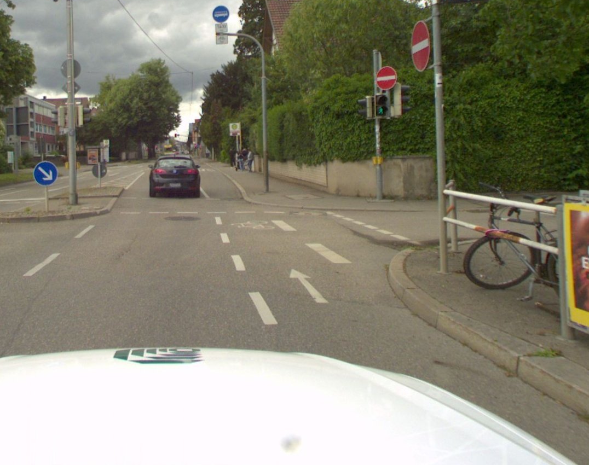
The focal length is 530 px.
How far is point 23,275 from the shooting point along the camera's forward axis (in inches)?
248

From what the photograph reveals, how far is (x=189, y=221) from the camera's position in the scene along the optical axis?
38.1 ft

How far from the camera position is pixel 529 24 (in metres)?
5.86

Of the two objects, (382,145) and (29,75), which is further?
(29,75)

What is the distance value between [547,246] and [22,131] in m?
36.5

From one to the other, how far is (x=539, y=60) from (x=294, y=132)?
14045 mm

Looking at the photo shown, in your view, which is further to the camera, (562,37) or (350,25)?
(350,25)

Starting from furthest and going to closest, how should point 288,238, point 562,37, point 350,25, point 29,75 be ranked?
point 29,75, point 350,25, point 288,238, point 562,37

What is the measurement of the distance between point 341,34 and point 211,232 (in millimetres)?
11363

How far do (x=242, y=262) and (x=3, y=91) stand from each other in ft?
94.4

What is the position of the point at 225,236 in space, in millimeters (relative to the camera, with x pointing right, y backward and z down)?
(-1293, -9733, 78)

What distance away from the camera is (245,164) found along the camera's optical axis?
37.4 meters

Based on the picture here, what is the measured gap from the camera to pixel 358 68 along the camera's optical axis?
18853 millimetres

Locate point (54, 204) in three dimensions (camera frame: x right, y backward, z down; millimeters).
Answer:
(-7142, -14811, -698)

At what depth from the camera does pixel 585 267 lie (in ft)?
14.4

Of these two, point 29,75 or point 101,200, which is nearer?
point 101,200

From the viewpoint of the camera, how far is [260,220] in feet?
39.2

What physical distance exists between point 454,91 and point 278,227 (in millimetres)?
7139

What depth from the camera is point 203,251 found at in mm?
8165

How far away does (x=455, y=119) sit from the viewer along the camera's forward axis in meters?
15.4

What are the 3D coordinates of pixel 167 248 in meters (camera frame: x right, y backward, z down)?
(-2.04, -8.38, 0.28)

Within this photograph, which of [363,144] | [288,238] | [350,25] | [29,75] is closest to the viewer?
[288,238]

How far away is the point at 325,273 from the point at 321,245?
6.59ft
